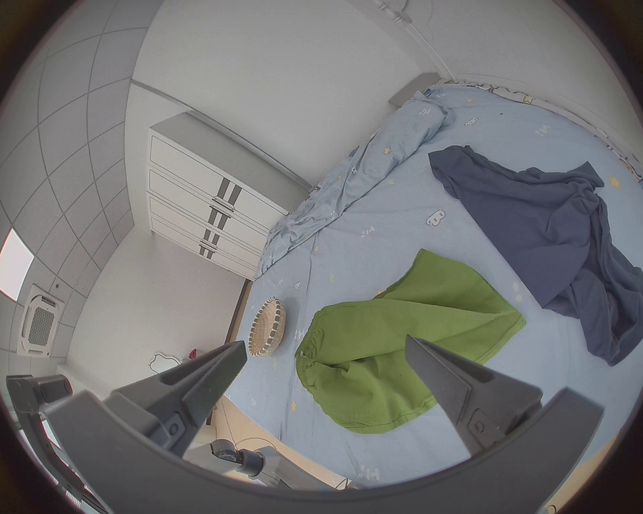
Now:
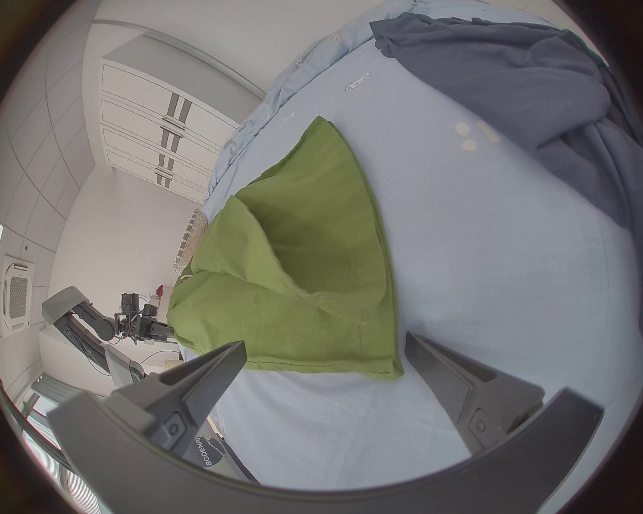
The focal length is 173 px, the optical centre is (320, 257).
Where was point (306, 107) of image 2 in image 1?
[390, 228]
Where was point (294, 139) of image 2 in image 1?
[395, 261]
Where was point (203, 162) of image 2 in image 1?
[249, 240]
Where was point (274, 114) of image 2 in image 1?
[339, 215]
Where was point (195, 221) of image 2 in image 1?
[282, 312]
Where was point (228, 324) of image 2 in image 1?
[402, 401]
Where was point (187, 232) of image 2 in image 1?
[277, 322]
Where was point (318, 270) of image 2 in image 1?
hidden
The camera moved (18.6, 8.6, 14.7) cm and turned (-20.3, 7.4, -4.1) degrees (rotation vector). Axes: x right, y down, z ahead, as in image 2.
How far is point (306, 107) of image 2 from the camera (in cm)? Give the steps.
In image 1: (390, 228)
Lens distortion: too large to triangulate
Estimated depth ~ 30.7 cm
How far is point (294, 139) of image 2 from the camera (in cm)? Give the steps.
In image 1: (395, 261)
Lens distortion: too large to triangulate
Estimated depth ~ 27.6 cm
